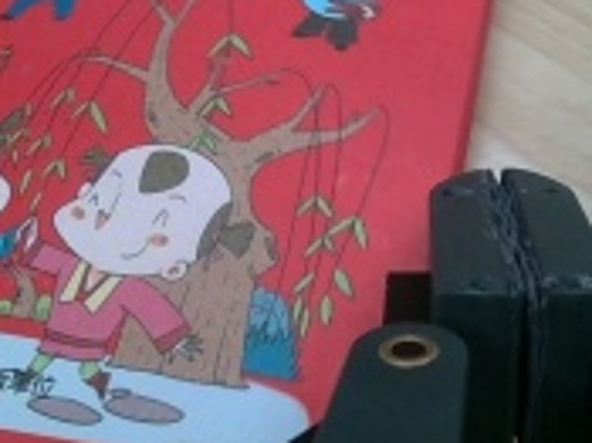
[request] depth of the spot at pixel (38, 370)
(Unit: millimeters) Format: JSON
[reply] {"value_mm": 97}
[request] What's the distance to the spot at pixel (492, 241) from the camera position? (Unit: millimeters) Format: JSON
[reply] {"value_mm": 77}
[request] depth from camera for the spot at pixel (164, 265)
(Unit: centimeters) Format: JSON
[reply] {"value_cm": 10.0}
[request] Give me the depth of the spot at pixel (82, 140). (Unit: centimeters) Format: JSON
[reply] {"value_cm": 11.2}
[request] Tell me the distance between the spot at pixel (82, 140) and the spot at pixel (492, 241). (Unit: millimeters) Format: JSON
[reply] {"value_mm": 63}
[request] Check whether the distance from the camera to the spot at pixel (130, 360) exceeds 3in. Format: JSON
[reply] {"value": true}
